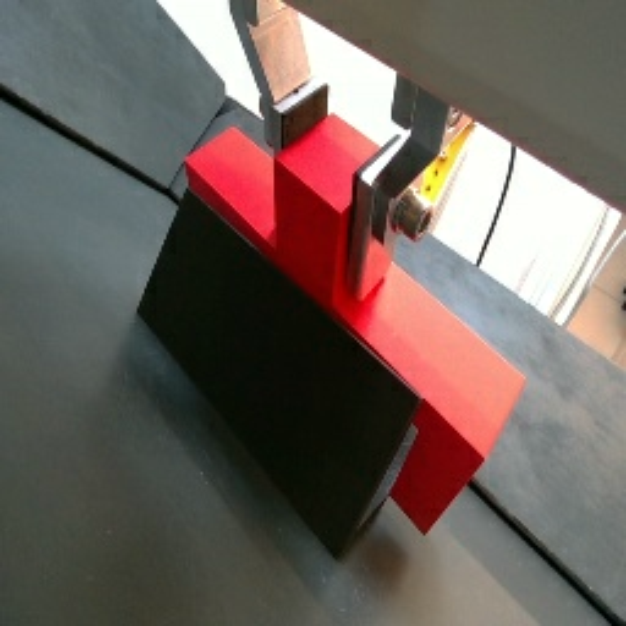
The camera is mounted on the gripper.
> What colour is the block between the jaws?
Red.
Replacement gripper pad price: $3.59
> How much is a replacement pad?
A replacement gripper pad costs $3.59.
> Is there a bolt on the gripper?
Yes, there is.
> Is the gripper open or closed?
The gripper is closed on the object's upright part.
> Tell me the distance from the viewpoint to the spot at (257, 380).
From the viewpoint of this photo, the spot at (257, 380) is 145 mm away.
